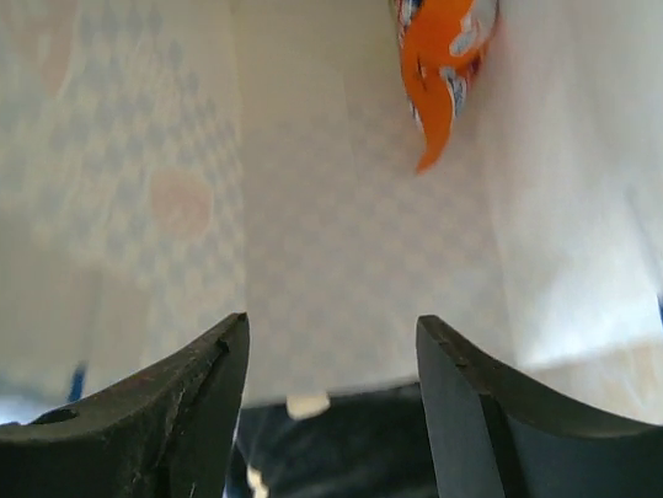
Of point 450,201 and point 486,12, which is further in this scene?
point 450,201

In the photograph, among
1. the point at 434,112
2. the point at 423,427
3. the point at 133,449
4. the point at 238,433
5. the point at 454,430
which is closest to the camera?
the point at 133,449

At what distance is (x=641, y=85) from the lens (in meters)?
0.148

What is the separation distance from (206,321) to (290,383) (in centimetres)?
6.2

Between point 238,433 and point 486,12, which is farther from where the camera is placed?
point 238,433

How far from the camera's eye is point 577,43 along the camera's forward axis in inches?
7.00

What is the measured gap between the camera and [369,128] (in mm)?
270

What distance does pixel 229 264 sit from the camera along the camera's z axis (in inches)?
10.12

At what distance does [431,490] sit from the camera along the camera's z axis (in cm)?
42.0

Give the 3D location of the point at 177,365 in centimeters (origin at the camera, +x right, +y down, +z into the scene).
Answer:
(-3.1, 2.4, 9.8)

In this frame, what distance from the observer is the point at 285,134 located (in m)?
0.269

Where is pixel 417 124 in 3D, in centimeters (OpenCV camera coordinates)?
(4.8, -6.9, 26.6)

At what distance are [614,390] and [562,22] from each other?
166mm

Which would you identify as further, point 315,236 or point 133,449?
point 315,236

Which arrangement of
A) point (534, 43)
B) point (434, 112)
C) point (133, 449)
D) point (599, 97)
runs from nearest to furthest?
point (133, 449)
point (599, 97)
point (534, 43)
point (434, 112)

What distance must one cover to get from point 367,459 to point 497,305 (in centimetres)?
22.8

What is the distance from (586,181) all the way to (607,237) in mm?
25

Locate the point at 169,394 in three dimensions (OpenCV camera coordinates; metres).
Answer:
(-0.028, 0.025, 0.083)

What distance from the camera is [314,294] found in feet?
0.870

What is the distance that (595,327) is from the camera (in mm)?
229

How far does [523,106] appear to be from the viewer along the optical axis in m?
0.240

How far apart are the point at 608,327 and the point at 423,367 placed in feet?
0.432

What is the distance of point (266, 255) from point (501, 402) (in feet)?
0.656
